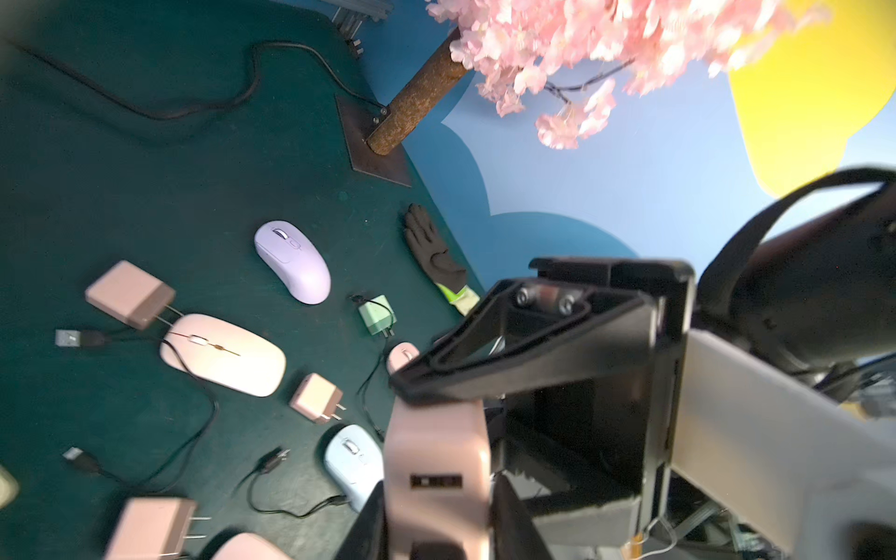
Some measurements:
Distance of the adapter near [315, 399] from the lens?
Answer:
It's 0.365 meters away.
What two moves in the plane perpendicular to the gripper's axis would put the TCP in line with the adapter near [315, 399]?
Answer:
Move the gripper 0.147 meters left and 0.170 meters down.
